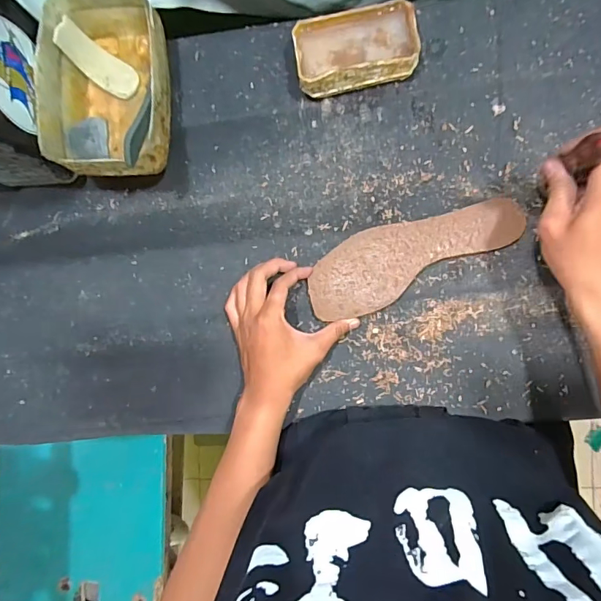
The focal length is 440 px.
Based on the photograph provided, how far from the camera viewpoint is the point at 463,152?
1.623ft

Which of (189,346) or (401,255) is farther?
(189,346)

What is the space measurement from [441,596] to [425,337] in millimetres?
296

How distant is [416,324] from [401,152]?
0.200m

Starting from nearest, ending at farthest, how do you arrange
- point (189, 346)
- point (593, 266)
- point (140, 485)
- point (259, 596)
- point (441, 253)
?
point (259, 596)
point (593, 266)
point (441, 253)
point (189, 346)
point (140, 485)

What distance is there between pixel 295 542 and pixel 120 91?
512 mm

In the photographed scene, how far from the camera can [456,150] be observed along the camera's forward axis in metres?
0.496

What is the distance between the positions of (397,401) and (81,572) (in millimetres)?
730

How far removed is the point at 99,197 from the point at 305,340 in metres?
0.329

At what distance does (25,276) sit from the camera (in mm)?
563

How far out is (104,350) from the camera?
53.8 centimetres

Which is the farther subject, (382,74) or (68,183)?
(68,183)

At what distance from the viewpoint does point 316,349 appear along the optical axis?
18.03 inches

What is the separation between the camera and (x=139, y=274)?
531 millimetres

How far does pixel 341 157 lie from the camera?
0.520 metres

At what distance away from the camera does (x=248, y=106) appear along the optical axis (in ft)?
1.681

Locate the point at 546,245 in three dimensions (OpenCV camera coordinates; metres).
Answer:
(0.209, -0.046, 0.363)

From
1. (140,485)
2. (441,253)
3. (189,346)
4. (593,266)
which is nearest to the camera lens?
(593,266)

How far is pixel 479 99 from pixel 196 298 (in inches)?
15.21

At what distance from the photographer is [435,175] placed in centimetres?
50.2

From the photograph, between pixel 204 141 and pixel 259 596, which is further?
pixel 204 141

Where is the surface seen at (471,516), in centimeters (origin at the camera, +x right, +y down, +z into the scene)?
(10.9, 13.8, 26.6)

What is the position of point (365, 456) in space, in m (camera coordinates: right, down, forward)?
(0.053, 0.127, 0.347)
